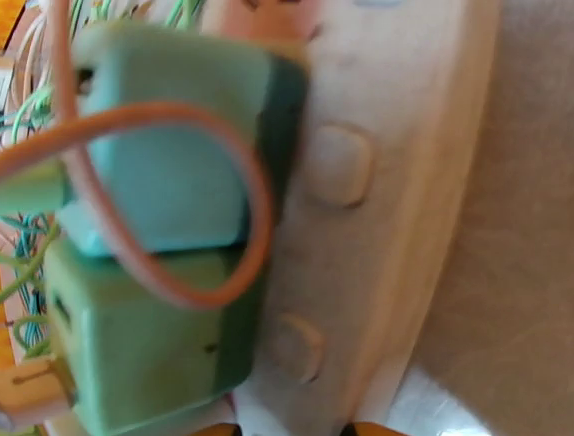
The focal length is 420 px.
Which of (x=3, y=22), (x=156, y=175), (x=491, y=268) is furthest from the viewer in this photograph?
(x=3, y=22)

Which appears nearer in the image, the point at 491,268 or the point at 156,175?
the point at 156,175

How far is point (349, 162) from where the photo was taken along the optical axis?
8.1 cm

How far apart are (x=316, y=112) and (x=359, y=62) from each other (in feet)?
0.046

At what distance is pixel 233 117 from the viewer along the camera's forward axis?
0.076 meters

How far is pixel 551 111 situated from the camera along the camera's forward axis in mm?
79

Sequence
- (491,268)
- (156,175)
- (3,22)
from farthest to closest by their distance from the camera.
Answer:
(3,22)
(491,268)
(156,175)

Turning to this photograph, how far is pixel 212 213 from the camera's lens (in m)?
0.079

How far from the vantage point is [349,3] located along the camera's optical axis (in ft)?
0.260

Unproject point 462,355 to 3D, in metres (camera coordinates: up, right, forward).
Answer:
(-0.035, 0.045, 0.097)

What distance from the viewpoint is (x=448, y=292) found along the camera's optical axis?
9.9cm

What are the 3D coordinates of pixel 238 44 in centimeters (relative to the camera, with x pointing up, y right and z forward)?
(3.2, -0.9, 7.3)

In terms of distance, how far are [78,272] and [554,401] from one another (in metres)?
0.109

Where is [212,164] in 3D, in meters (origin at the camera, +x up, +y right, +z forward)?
(0.010, -0.013, 0.075)

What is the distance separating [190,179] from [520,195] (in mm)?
72

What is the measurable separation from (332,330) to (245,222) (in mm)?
29

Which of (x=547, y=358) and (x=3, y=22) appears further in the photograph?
(x=3, y=22)

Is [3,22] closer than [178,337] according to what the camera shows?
No

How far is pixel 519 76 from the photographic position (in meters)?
0.083

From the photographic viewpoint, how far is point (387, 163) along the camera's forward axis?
0.252 feet

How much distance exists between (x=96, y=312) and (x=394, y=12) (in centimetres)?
7.9

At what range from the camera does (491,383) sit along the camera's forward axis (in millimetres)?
91

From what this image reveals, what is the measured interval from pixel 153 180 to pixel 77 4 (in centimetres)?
29.2
